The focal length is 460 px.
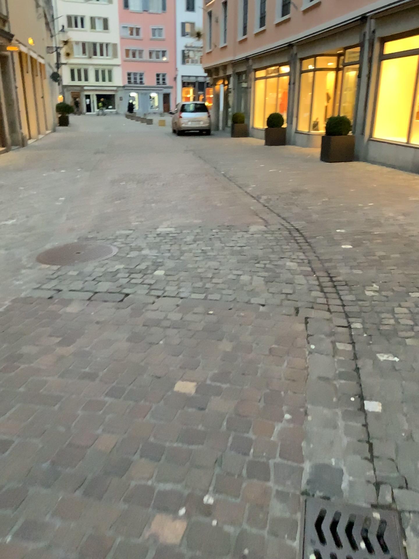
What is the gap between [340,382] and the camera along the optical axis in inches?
91.4

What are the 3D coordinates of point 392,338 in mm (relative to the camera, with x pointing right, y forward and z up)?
(1091, 2746, -385)

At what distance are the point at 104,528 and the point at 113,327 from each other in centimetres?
146

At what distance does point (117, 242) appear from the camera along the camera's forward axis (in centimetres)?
462

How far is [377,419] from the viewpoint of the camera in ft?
6.71

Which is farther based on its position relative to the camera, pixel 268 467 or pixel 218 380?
pixel 218 380

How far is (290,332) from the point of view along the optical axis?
2.83m

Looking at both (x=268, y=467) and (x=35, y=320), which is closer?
(x=268, y=467)

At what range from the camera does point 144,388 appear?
2213 mm

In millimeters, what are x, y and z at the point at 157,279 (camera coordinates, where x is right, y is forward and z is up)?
(-405, 3652, -48)

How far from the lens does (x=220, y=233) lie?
4.98 m

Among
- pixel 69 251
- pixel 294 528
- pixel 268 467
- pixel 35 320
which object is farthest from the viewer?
pixel 69 251

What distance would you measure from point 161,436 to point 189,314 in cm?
121

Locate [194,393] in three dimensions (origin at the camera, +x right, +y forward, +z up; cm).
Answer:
(-7, 219, -56)

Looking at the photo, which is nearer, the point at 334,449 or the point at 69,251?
the point at 334,449

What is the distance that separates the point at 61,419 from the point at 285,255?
2804 millimetres

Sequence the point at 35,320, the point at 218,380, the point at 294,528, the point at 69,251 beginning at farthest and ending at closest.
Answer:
the point at 69,251 → the point at 35,320 → the point at 218,380 → the point at 294,528

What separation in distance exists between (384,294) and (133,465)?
236cm

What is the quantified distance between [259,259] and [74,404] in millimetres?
2449

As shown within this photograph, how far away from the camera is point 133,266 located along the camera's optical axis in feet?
13.0

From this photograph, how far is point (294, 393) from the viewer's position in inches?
87.4

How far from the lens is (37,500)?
5.17ft

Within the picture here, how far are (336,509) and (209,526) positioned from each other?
0.45 meters
